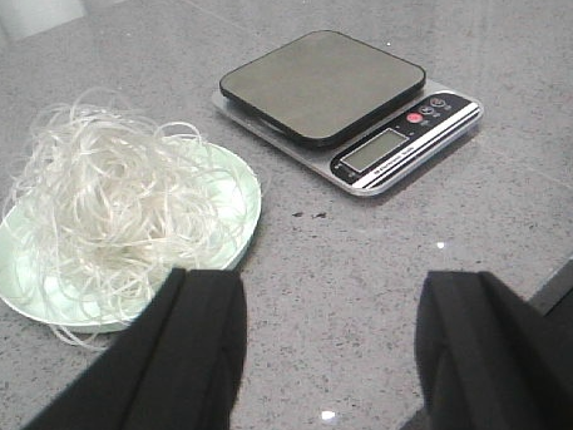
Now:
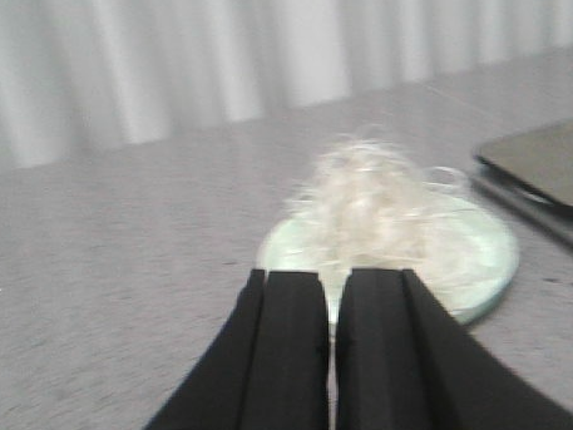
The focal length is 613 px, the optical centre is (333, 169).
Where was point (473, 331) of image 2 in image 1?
hidden
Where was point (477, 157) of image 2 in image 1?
[222, 90]
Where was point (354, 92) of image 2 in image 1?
[89, 11]
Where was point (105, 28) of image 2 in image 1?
out of view
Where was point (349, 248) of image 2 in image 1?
[82, 243]
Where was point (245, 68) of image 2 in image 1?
out of view
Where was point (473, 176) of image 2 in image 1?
[220, 110]
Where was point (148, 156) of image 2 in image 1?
out of view
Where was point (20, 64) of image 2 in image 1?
out of view
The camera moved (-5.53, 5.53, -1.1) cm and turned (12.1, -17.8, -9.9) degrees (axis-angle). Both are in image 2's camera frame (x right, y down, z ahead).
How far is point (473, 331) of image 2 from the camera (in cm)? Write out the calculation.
Same point in image 1: hidden, so can't triangulate
Depth ~ 39.0 cm
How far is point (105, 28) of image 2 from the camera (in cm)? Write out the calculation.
Same point in image 1: out of view, so can't triangulate
Depth ~ 72.1 cm
